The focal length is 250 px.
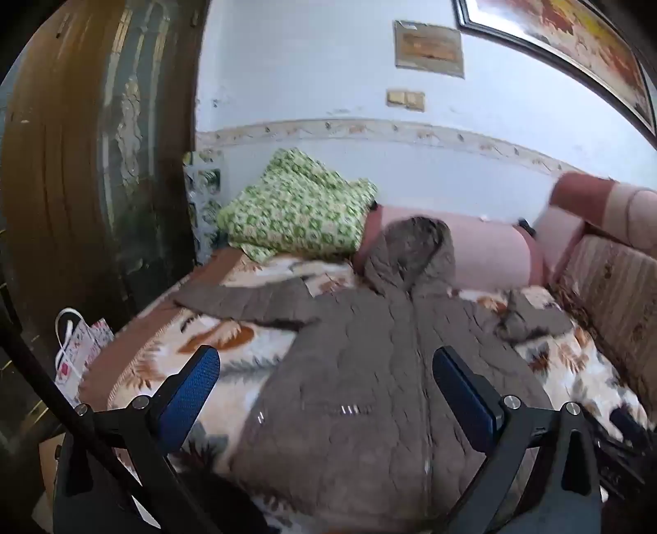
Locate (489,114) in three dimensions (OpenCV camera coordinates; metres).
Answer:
(0.738, -0.726, 0.799)

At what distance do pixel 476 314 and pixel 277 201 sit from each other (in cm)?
72.9

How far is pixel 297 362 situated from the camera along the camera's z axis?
1.399 ft

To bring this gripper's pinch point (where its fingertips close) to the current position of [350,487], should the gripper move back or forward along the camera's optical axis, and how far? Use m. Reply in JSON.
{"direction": "forward", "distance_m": 0.093}

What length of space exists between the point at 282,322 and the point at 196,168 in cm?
87.0

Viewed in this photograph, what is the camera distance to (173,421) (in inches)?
2.48

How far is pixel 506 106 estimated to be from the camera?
2.473 ft

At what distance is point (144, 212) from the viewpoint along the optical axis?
0.870m

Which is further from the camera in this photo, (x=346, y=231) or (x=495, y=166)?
(x=495, y=166)

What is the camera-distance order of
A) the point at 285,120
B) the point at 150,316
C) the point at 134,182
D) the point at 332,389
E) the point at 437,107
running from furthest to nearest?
the point at 285,120 > the point at 437,107 > the point at 134,182 > the point at 150,316 > the point at 332,389

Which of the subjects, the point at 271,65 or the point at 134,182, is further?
the point at 271,65

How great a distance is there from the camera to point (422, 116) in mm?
888

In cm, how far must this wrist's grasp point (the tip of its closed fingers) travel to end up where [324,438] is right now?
24.4

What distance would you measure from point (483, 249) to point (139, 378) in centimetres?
108.1

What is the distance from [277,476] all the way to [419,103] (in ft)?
4.153

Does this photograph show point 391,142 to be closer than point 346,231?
No

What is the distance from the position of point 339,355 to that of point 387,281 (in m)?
0.320

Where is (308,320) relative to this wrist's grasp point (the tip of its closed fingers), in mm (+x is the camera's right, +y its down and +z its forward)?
(-38, 61, 393)

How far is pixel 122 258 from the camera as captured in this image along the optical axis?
2.588ft

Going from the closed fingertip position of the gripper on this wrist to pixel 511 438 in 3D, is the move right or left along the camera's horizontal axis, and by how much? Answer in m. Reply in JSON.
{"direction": "right", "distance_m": 0.051}

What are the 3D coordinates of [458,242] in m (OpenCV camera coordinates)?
(0.471, -0.114, 0.819)

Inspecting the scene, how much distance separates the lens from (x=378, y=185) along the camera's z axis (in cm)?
104.7

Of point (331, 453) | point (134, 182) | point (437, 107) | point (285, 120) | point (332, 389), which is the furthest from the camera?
point (285, 120)

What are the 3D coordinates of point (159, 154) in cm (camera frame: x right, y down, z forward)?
(-75.7, -53.8, 85.8)

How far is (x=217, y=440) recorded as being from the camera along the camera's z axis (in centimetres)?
29.8

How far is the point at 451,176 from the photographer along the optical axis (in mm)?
960

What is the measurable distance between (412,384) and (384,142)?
37.92 inches
